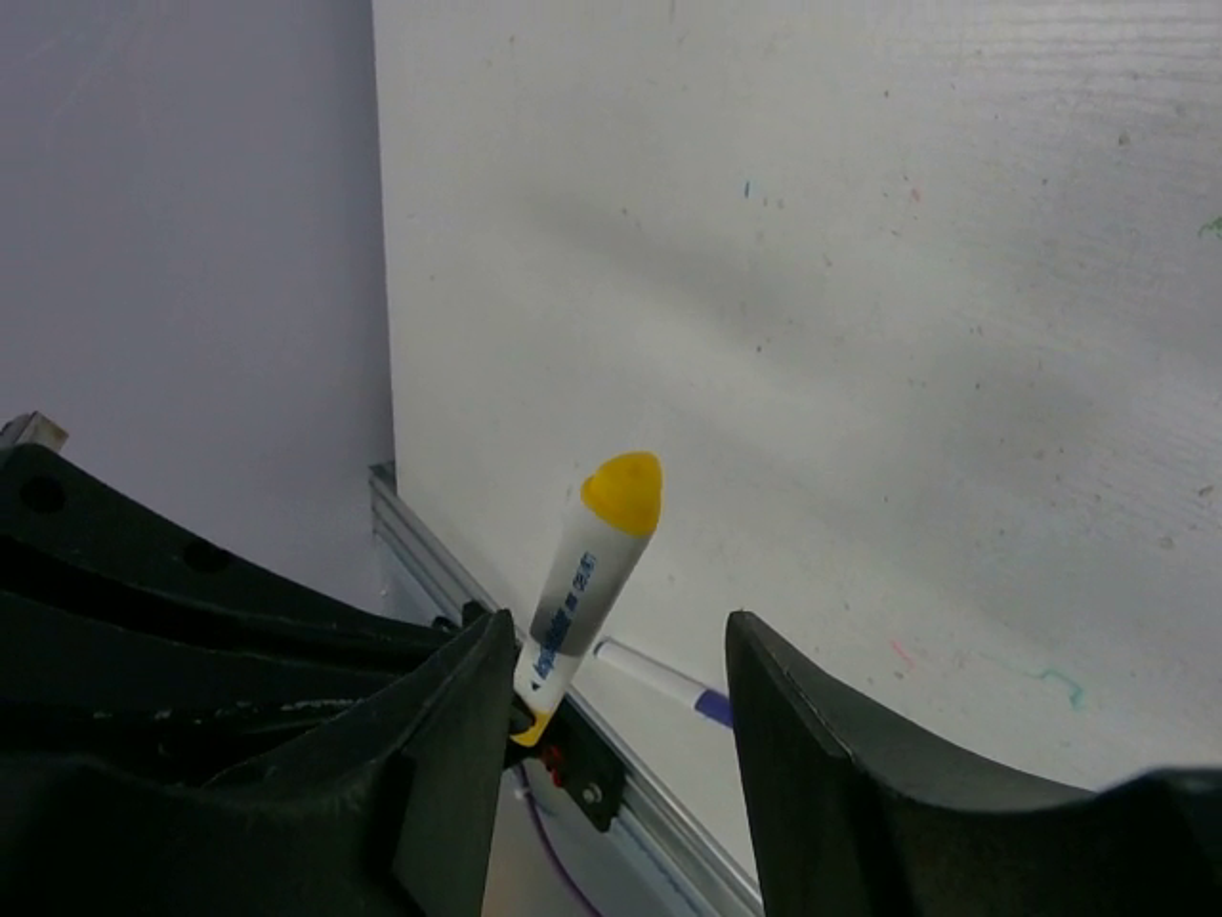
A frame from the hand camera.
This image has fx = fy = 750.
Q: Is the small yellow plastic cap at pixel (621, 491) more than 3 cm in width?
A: No
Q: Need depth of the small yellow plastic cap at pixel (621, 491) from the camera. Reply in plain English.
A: Seen from the camera, the small yellow plastic cap at pixel (621, 491) lies at a depth of 11.5 cm.
